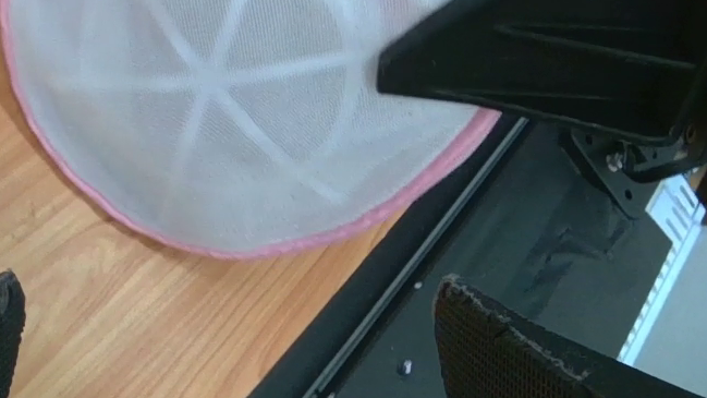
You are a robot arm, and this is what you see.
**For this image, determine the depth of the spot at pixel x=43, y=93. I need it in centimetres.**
23.0 centimeters

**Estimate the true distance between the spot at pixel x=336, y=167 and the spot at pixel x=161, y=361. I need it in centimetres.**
10.1 centimeters

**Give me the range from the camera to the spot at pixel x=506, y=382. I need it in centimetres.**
11.5 centimeters

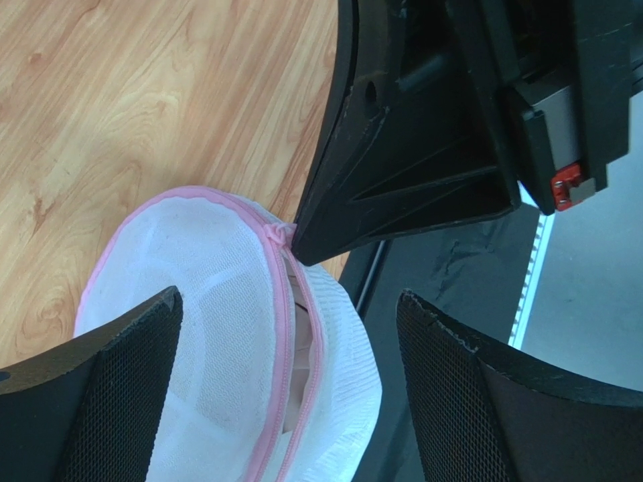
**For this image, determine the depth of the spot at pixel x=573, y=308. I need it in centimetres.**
37.1 centimeters

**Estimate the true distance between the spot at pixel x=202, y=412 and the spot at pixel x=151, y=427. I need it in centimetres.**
5.2 centimeters

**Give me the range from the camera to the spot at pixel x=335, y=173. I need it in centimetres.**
13.4 centimeters

